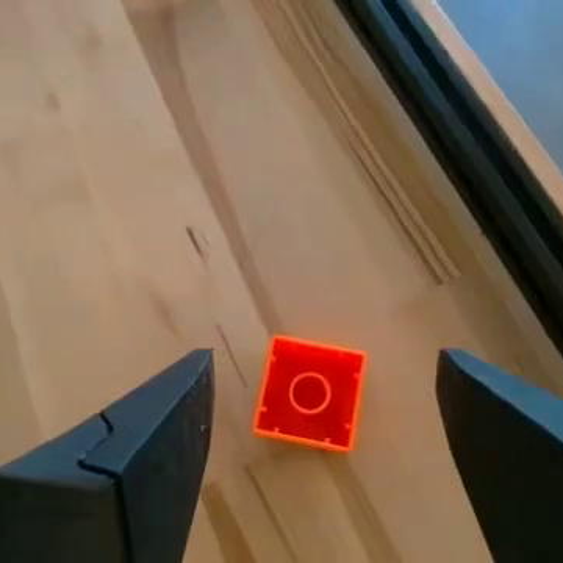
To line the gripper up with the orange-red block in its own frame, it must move 3 centimeters down.
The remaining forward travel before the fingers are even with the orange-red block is 5 centimeters.
